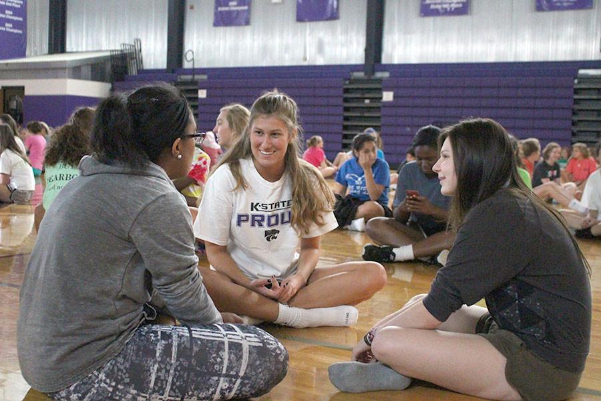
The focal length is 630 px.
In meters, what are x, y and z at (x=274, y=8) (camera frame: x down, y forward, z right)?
(-4.49, 14.80, -0.62)

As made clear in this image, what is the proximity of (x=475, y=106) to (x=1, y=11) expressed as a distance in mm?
8821

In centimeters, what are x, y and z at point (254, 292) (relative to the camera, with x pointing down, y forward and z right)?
(39, 268, -20)

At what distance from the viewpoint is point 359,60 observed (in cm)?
1412

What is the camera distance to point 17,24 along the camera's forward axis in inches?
276

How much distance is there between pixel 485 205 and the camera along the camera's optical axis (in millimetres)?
1859

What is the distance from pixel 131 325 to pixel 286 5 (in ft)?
45.4

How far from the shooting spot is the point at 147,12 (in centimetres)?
1634

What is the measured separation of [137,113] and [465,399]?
136 centimetres

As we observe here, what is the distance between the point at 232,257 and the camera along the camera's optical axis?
2.86 meters

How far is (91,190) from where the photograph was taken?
5.44 feet

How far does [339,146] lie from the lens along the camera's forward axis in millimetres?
14039

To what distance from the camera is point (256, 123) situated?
108 inches

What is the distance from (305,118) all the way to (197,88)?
2.85m

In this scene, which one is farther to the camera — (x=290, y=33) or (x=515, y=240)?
(x=290, y=33)

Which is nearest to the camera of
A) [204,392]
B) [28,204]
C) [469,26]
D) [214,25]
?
[204,392]

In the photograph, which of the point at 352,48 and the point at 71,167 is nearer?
the point at 71,167

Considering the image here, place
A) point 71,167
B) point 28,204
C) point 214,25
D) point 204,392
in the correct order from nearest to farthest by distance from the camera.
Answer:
point 204,392
point 71,167
point 28,204
point 214,25

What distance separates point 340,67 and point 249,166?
11.7m

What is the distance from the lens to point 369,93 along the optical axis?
13711 millimetres

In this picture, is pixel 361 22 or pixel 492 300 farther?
pixel 361 22

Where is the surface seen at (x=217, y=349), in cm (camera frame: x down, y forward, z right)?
(42, 180, -24)

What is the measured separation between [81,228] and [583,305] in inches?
56.7
